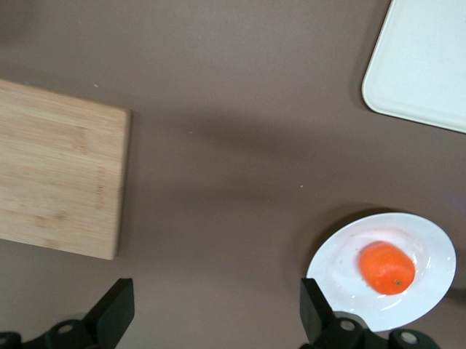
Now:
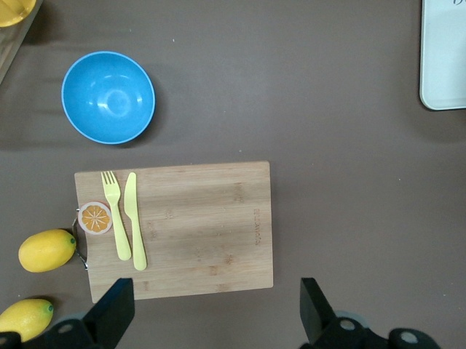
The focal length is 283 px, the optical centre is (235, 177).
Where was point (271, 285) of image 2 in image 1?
[109, 257]
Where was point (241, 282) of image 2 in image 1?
[73, 244]
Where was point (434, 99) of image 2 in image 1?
[379, 96]
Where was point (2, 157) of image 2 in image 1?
out of view
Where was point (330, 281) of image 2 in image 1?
[185, 272]
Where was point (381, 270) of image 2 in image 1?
[248, 278]
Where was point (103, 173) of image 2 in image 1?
out of view
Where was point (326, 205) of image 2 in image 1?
[197, 188]
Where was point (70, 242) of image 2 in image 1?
out of view
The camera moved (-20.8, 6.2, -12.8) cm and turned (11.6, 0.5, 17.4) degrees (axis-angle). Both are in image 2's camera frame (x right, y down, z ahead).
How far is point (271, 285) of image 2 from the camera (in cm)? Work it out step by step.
Same point in image 1: (109, 257)
Lens distortion: small
With the camera's turn undone = (109, 257) rotated by (-11.6, -0.5, -17.4) degrees = (135, 363)
Shift in x = 135 − 271 = -136 px
Pixels from centre = 135 − 235 = -100 px
Depth = (focal length × move right − pixels from centre × move ahead) / shift = (283 × (-20.8) − (-100) × (-12.8)) / (-136) = (-5886.4 − 1280) / (-136) = -7166.4 / (-136) = 52.7 cm
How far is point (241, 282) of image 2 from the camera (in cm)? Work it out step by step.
Same point in image 1: (73, 244)
Lens distortion: small
With the camera's turn undone = (73, 244) rotated by (-11.6, -0.5, -17.4) degrees = (94, 360)
Shift in x = 94 − 241 = -147 px
Pixels from centre = 94 − 235 = -141 px
Depth = (focal length × move right − pixels from centre × move ahead) / shift = (283 × (-20.8) − (-141) × (-12.8)) / (-147) = (-5886.4 − 1804.8) / (-147) = -7691.2 / (-147) = 52.3 cm
